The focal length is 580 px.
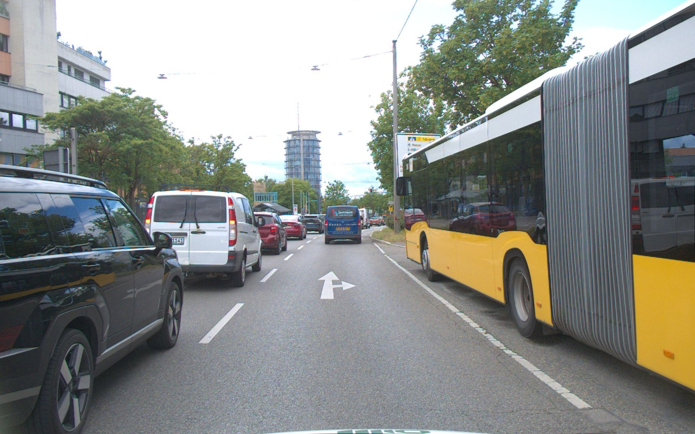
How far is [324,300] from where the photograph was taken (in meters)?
10.4

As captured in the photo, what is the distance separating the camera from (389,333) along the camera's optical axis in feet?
24.6

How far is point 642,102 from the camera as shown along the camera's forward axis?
4655 millimetres

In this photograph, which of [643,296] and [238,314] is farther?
[238,314]

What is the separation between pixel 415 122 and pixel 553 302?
28749 mm

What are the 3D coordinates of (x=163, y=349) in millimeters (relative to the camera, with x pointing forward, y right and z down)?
(6179, -2003, 1367)

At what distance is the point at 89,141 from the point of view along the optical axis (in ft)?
151

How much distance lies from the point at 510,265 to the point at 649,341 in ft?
10.4

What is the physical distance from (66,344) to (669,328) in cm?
417

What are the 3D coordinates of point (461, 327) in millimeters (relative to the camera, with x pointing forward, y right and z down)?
(7858, 1456, 1460)

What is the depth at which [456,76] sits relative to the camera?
15.3m

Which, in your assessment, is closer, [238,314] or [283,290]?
[238,314]

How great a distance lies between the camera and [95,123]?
159ft

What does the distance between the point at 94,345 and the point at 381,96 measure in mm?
35249

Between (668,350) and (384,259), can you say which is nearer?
(668,350)

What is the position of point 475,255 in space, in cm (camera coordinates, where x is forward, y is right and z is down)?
(920, 192, 63)

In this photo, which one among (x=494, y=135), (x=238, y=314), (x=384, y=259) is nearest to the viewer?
(x=494, y=135)

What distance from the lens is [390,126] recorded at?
3553 cm

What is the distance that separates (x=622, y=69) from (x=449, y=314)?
4912 mm

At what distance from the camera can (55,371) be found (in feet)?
11.6

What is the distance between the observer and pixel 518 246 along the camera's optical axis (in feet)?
23.8

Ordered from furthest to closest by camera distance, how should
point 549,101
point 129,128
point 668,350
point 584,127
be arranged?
point 129,128 → point 549,101 → point 584,127 → point 668,350

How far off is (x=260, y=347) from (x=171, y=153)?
5604cm
